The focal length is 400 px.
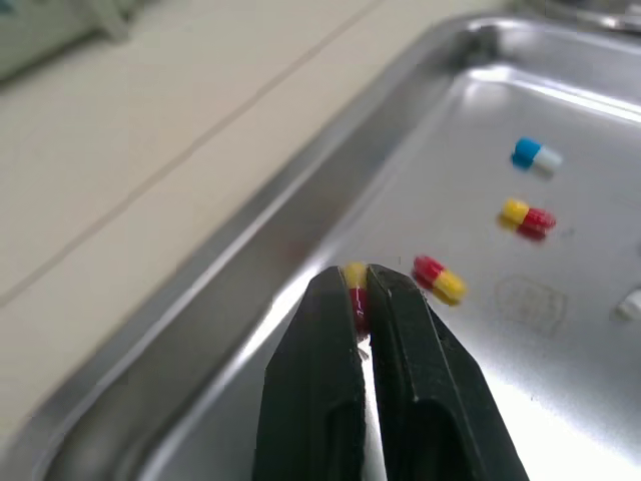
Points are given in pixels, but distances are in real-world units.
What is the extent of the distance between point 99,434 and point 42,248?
0.313 feet

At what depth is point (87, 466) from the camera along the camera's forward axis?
0.102 meters

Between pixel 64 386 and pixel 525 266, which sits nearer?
pixel 64 386

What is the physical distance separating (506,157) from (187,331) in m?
0.151

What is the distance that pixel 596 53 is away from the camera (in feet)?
0.637

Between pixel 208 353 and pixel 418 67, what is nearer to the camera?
pixel 208 353

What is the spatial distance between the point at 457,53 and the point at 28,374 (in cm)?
23.5

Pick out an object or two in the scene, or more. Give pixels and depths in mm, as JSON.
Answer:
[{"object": "red-yellow capsule", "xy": [357, 276], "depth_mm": 105}]

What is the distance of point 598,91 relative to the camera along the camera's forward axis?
0.197 metres

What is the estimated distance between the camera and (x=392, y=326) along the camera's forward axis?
0.071 metres

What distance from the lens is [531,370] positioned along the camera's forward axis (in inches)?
4.82

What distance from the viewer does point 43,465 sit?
0.093 meters

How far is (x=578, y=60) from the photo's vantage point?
198mm

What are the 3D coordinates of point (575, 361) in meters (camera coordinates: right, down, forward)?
(0.080, 0.038, 0.123)

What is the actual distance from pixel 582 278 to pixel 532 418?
0.057 m

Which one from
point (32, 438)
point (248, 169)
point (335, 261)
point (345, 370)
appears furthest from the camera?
point (248, 169)

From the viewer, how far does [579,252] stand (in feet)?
0.481

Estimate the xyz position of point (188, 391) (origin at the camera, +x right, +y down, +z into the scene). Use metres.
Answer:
(-0.042, 0.047, 0.123)
